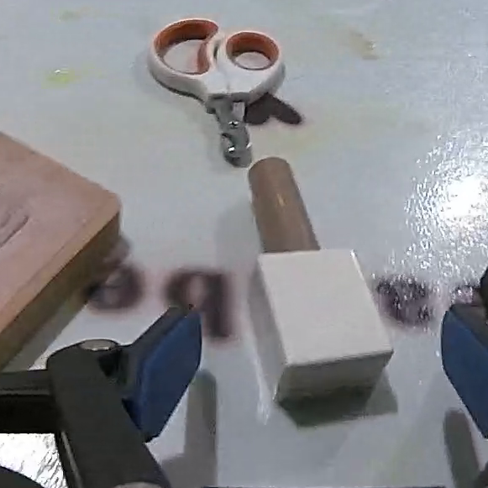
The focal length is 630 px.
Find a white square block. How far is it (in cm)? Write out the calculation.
Location: (316, 318)
Endpoints: (308, 251), (330, 392)
Apparent size = √((330 − 308)² + (392 − 251)²) = 143 px
Physical size ≈ 4.2 cm
Depth = focal length × physical size / apparent size = 630 × 4.2 / 143 = 18.5 cm
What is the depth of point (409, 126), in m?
0.288
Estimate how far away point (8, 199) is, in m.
0.180
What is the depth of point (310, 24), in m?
0.343
